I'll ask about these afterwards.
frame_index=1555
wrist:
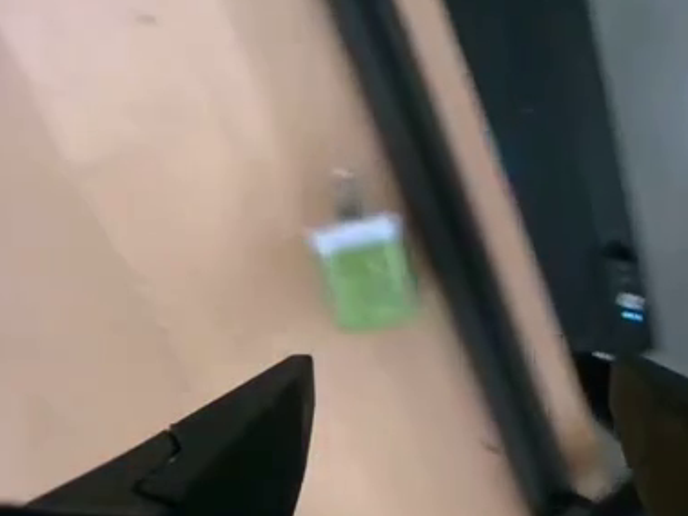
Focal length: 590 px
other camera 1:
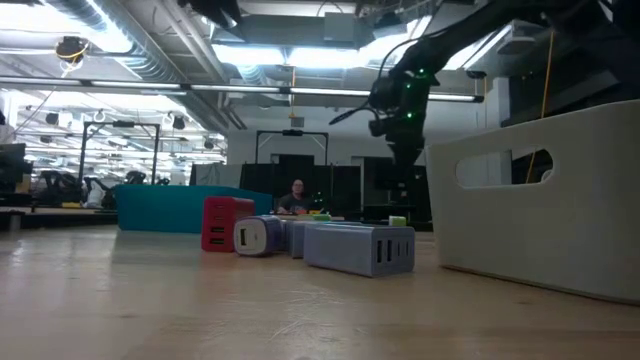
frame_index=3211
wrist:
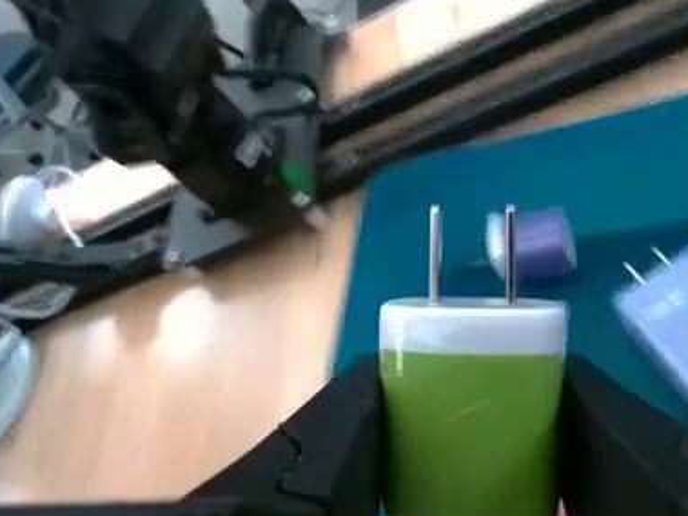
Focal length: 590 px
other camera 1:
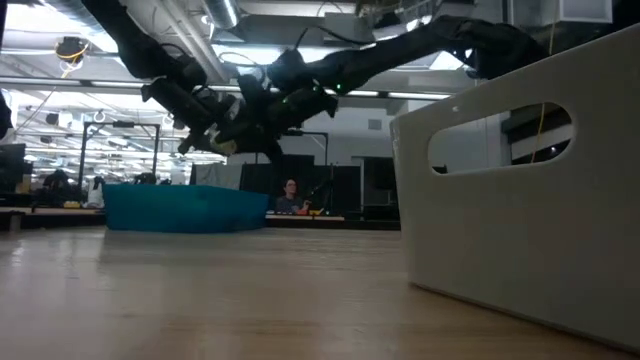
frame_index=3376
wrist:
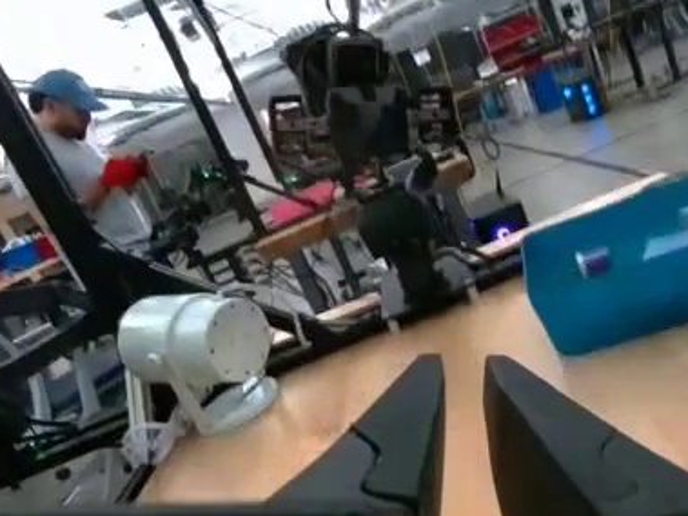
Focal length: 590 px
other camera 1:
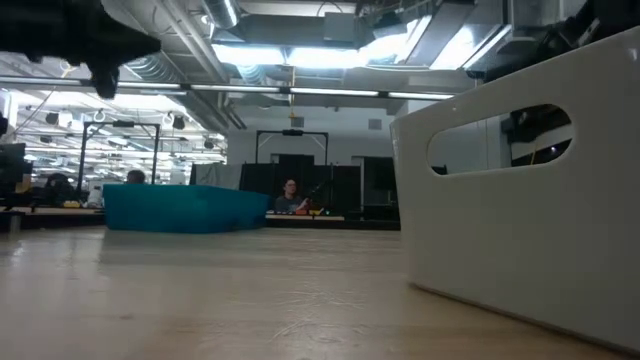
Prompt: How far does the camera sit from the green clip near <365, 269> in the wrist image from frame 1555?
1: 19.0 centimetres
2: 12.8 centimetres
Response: 1

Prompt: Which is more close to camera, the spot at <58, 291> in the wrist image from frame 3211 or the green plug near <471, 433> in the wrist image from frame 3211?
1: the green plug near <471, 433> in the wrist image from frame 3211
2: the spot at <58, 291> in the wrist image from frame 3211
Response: 1

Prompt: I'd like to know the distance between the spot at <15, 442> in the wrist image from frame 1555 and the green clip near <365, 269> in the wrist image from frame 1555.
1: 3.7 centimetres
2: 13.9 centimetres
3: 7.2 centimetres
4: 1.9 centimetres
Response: 2

